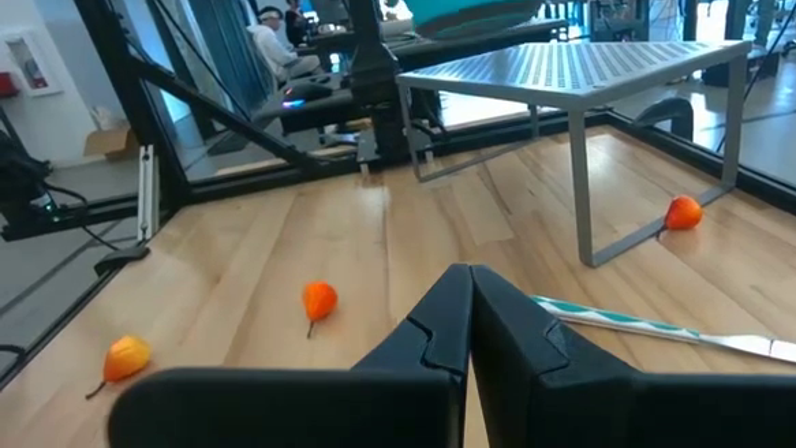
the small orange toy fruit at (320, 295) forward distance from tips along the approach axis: 24 cm
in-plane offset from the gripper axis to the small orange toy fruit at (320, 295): left 11 cm; down 15 cm
